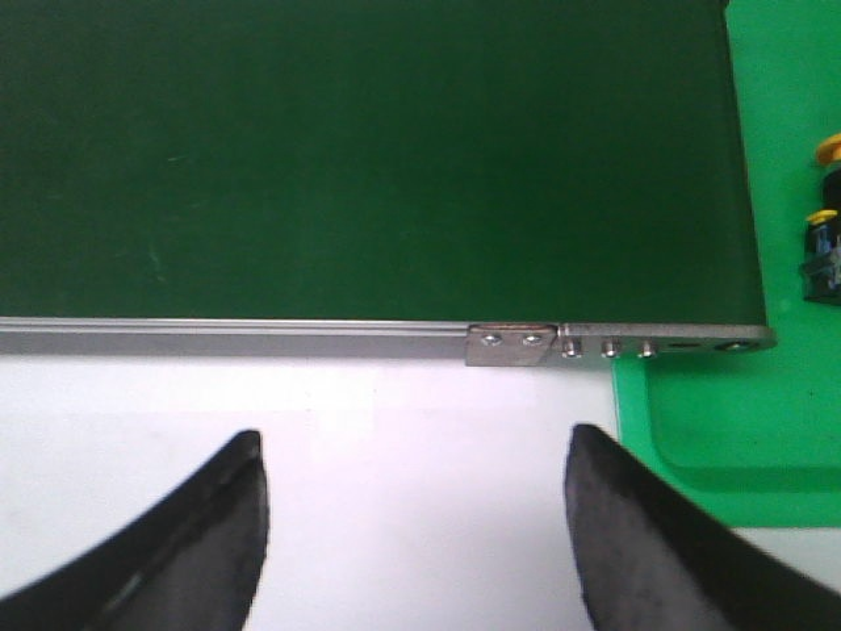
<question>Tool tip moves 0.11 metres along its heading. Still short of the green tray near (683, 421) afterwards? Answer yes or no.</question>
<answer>Yes.</answer>
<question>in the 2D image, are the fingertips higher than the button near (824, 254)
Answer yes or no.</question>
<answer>No.</answer>
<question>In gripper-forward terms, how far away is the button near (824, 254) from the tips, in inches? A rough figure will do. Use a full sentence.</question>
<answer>In the gripper's forward direction, the gap from the tips to the button near (824, 254) measures 7 inches.</answer>
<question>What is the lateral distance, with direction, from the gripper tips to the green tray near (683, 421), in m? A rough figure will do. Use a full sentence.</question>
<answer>Lining my fingers up with the green tray near (683, 421) takes a sideways move of 0.12 metres right.</answer>
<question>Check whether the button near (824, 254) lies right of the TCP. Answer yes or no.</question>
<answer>Yes.</answer>
